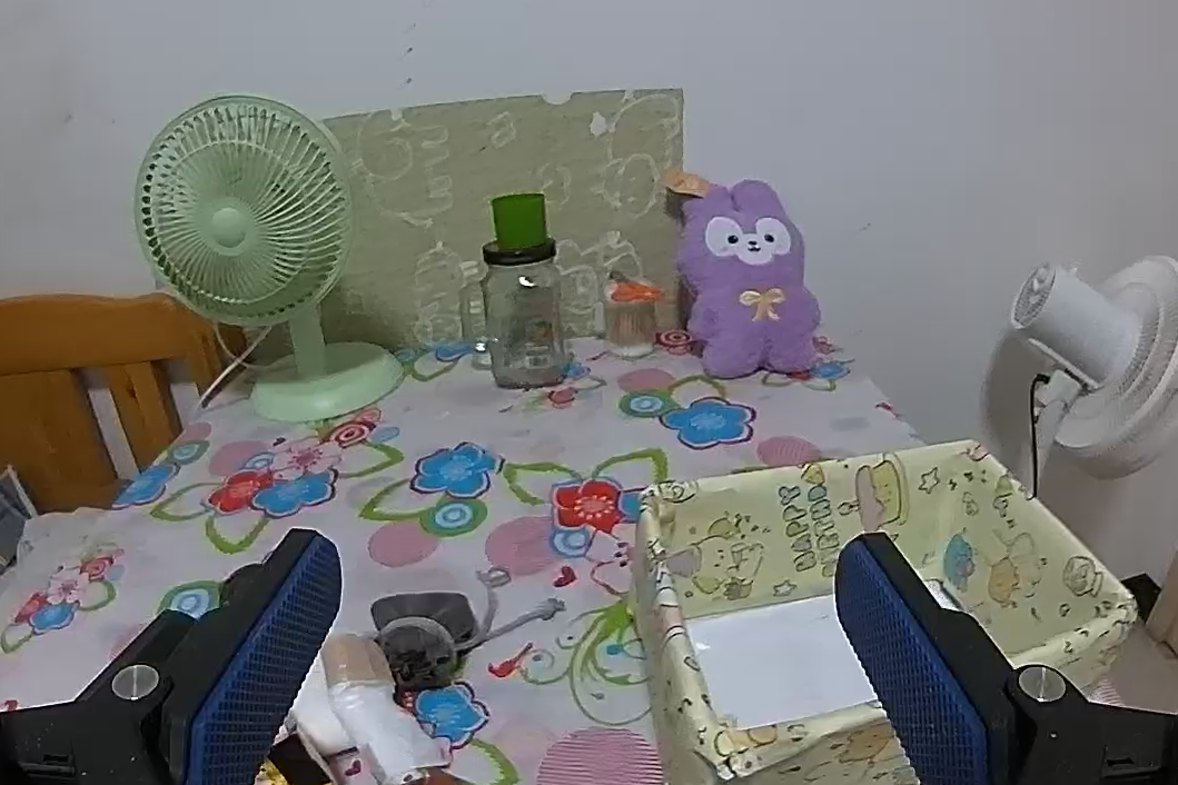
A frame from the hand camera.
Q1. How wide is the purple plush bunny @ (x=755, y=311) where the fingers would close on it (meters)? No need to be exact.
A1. 0.12 meters

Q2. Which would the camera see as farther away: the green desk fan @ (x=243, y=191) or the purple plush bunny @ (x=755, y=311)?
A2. the purple plush bunny

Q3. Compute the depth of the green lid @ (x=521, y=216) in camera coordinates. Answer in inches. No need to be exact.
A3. 25 inches

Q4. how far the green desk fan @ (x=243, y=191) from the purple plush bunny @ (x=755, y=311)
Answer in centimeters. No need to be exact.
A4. 49 centimeters

